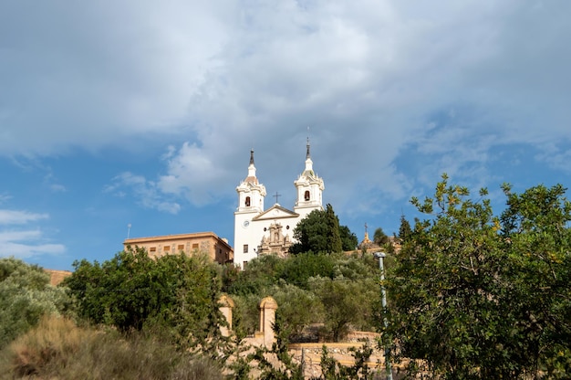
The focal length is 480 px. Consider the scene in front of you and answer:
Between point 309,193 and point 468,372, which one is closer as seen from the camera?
point 468,372

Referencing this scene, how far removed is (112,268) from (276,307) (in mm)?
8031

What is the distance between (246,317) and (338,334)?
4902 mm

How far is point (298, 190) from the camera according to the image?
222ft

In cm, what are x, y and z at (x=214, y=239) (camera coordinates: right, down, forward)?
(-955, 672, 6444)

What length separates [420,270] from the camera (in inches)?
347

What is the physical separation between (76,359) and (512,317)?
702cm

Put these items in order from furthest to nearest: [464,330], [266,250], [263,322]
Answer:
1. [266,250]
2. [263,322]
3. [464,330]

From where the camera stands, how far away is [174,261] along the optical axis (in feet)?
66.8

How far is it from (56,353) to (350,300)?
57.8ft

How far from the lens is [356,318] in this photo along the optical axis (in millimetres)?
23750

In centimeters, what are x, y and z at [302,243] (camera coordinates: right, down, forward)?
(195, 617, 5512)

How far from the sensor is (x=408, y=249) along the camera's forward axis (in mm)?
9727

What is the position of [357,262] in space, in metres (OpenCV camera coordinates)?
(6.01, 6.09, 40.03)

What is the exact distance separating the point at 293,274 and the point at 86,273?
19.7 meters

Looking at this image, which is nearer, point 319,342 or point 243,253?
point 319,342

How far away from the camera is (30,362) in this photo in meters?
7.90

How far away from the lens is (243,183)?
70.5m

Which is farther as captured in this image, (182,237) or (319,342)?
(182,237)

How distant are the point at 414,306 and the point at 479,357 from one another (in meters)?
1.62

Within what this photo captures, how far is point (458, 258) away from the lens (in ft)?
27.9

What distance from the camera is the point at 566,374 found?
7.07 meters

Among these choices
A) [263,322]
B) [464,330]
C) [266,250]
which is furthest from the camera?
[266,250]
